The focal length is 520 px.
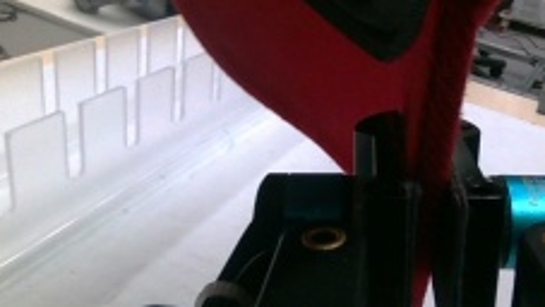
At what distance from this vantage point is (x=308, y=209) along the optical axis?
8.2cm

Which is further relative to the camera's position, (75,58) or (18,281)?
(75,58)

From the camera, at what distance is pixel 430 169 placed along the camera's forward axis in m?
0.084

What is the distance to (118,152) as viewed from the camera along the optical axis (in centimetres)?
30.8

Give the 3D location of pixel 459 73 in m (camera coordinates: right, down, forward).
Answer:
(0.029, -0.013, 0.077)

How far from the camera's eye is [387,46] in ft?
0.259

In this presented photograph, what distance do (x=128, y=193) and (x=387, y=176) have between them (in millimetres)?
261

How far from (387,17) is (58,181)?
239mm

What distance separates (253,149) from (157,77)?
9.5 centimetres

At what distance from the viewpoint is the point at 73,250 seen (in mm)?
281

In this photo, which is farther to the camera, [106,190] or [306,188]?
[106,190]

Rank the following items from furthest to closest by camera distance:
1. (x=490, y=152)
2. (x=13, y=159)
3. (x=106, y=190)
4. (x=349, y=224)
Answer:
(x=490, y=152) > (x=106, y=190) > (x=13, y=159) > (x=349, y=224)

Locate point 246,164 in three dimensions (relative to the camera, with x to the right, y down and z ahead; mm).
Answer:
(-16, 7, 362)

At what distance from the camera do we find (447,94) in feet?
0.259

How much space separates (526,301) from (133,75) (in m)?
0.352

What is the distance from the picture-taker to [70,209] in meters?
0.294

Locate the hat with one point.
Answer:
[260, 25]

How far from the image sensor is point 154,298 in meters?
0.256
